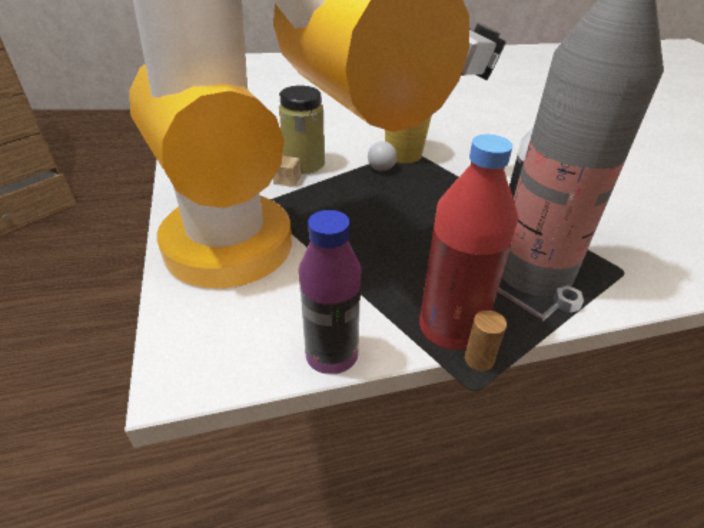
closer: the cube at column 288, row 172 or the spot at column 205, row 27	The spot at column 205, row 27
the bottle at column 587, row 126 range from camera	39cm
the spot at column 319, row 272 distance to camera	36cm
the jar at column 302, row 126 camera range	65cm
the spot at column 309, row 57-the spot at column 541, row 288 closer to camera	The spot at column 309, row 57
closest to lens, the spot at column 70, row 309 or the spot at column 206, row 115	The spot at column 206, row 115
